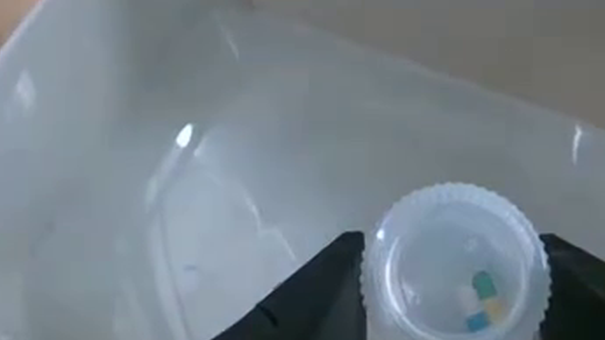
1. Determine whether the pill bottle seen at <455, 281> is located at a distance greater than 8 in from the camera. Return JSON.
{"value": false}
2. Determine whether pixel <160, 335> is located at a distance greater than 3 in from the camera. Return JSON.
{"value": true}
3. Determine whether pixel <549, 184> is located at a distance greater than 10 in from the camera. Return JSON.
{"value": false}
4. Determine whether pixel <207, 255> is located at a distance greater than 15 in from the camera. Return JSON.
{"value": false}
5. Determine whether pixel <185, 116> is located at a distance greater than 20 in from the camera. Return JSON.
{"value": false}
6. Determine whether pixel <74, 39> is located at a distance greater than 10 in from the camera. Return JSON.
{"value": false}
